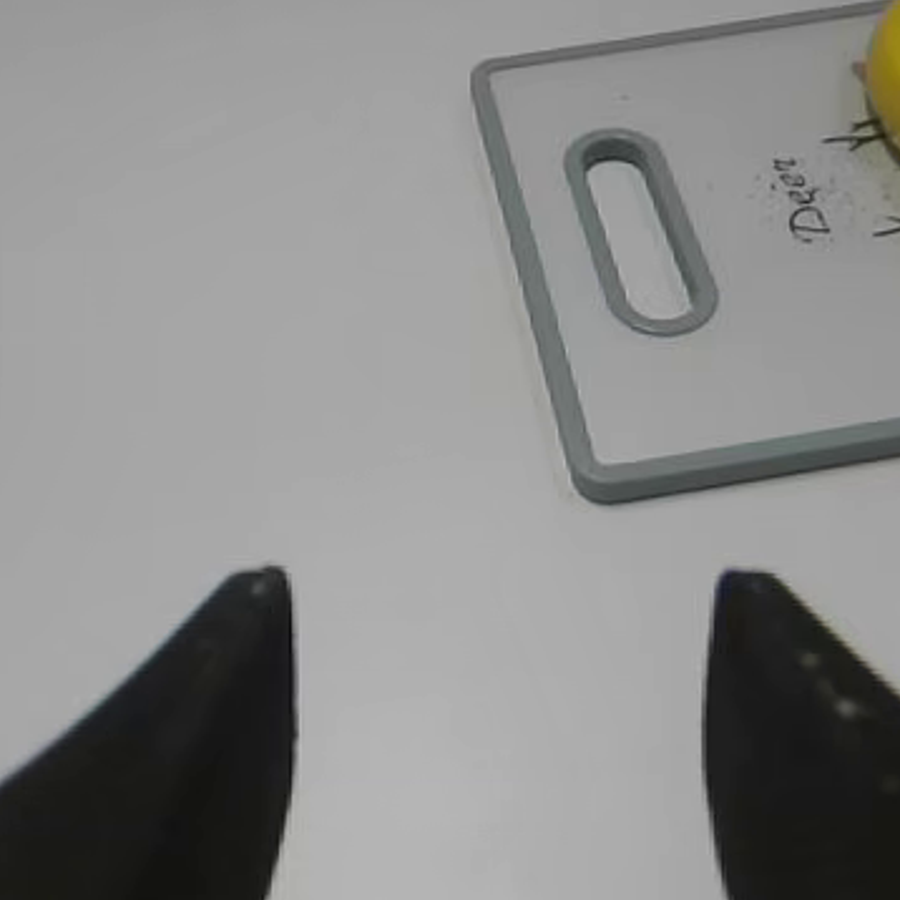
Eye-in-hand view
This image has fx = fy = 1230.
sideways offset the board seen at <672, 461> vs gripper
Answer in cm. It's 5.9 centimeters right.
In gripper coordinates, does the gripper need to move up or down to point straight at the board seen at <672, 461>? The gripper should go down.
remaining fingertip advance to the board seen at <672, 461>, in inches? Estimated 10.1 inches.
